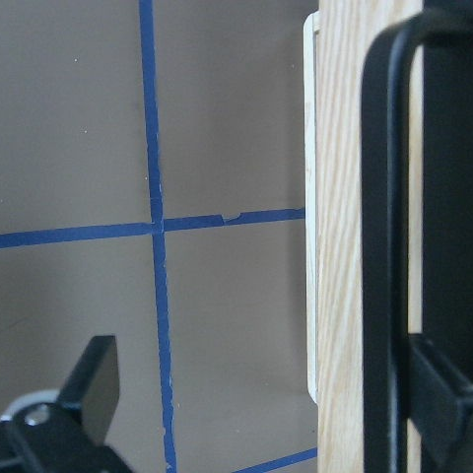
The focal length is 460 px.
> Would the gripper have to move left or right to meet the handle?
right
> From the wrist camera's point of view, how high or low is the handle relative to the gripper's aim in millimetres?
100 millimeters up
